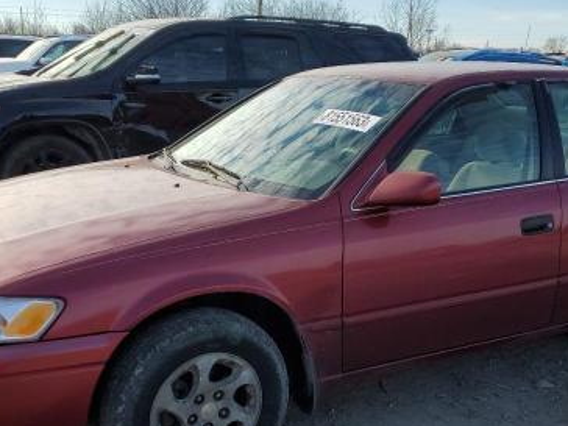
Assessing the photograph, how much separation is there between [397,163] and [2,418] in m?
1.79

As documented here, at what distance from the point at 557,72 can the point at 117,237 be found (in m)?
2.38

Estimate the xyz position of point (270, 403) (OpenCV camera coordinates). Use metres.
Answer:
(-0.05, 0.74, 3.08)

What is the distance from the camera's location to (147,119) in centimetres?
683

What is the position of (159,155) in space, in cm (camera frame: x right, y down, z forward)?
(-66, -31, 432)

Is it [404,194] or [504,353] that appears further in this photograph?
[504,353]

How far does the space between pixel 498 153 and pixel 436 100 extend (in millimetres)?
409

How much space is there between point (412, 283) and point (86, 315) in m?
1.33

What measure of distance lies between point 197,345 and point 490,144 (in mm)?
1685

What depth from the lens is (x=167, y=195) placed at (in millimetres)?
3400

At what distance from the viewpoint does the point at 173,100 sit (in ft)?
22.7

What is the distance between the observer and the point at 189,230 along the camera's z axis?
9.73 ft

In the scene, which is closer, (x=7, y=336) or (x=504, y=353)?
(x=7, y=336)

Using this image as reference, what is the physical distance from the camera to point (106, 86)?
6.72 metres

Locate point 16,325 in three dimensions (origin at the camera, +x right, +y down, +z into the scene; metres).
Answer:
(-0.87, 0.37, 2.63)

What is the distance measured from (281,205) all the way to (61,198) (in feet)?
3.33

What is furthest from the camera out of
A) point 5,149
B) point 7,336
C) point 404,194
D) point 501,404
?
point 5,149

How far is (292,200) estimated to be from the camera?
127 inches

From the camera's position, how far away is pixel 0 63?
16.2 metres

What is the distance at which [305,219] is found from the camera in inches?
122

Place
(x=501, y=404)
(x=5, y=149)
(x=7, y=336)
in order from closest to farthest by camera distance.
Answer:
(x=7, y=336)
(x=501, y=404)
(x=5, y=149)

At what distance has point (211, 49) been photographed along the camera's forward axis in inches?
281
